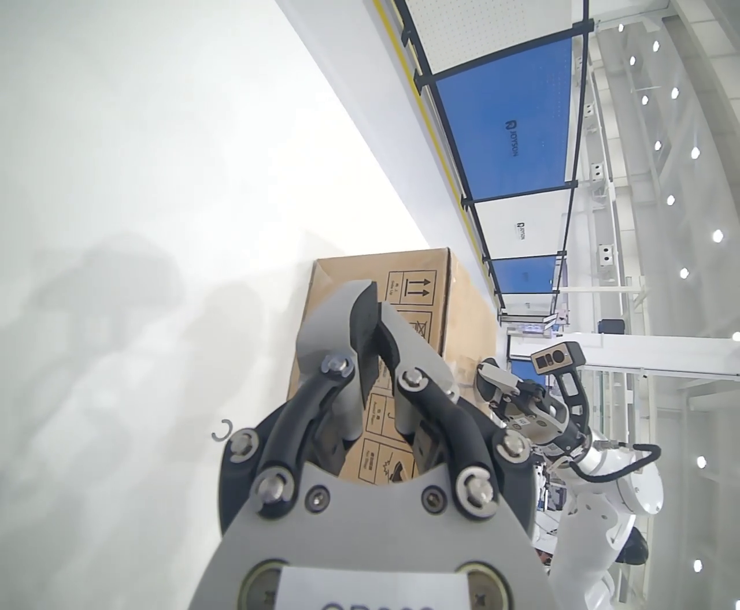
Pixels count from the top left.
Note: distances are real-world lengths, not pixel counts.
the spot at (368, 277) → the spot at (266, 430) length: 21.3 cm
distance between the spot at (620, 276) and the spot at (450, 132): 460.6 cm
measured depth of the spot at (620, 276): 487.9 cm
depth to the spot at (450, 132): 247.6 cm
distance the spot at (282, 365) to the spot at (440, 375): 23.3 cm
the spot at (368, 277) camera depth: 27.9 cm
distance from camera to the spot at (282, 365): 28.9 cm
